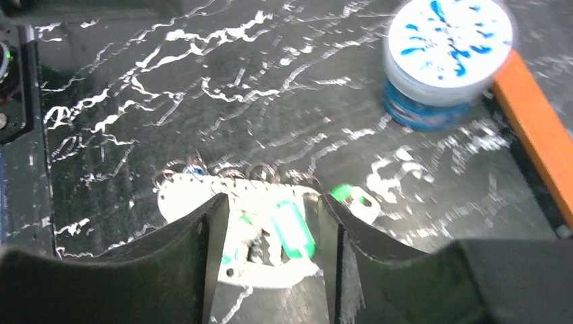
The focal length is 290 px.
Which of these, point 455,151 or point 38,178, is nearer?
point 455,151

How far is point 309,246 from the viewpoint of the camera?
0.224 metres

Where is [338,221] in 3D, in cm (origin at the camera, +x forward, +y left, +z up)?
(10.8, -1.9, -2.1)

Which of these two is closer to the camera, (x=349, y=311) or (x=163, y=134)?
(x=349, y=311)

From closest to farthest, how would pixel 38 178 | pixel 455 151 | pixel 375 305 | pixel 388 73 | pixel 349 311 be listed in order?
1. pixel 375 305
2. pixel 349 311
3. pixel 388 73
4. pixel 455 151
5. pixel 38 178

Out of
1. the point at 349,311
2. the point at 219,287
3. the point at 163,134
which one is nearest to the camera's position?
the point at 349,311

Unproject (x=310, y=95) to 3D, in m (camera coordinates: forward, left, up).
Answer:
(0.250, -0.020, 0.059)

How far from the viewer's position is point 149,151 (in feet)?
0.934

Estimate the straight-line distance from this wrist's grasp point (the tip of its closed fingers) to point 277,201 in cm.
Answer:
9.0

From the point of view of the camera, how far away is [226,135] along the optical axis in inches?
10.41

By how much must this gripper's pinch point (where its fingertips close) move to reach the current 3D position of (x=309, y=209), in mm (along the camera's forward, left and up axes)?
(82, -26, -18)

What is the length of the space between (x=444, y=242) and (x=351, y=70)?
150 millimetres

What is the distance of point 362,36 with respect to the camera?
247 mm

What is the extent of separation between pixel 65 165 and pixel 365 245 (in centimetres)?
34.8

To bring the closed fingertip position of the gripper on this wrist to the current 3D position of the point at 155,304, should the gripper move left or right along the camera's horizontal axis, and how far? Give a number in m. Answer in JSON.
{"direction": "left", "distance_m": 0.025}

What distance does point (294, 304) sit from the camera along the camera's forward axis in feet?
0.722

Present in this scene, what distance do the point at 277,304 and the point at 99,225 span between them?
0.192m

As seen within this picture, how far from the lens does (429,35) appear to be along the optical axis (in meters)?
0.162

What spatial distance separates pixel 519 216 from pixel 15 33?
56.9 cm

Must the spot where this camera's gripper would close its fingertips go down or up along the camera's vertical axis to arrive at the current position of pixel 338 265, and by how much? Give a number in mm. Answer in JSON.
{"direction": "down", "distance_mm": 22}

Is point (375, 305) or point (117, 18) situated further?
point (117, 18)

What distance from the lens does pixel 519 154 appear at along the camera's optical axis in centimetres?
19.9

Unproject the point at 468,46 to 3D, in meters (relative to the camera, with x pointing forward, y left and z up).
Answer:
(0.155, -0.097, 0.063)

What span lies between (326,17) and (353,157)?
131 millimetres

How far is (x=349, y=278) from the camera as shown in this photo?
0.315 feet

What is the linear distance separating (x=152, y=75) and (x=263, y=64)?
123mm

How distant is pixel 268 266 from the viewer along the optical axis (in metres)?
0.231
